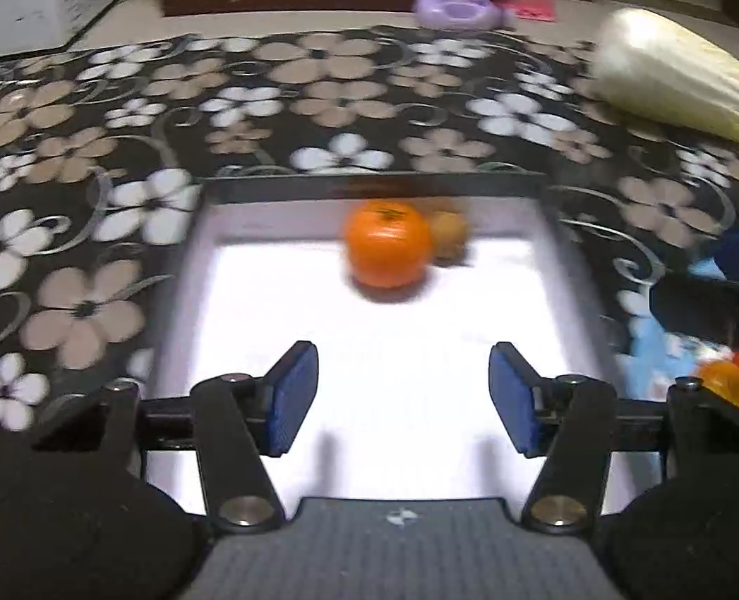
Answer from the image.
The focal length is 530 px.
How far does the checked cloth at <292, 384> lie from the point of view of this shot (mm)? I don't see any checked cloth in this image.
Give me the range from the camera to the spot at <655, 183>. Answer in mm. 324mm or so.
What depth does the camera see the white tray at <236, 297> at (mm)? About 255mm.
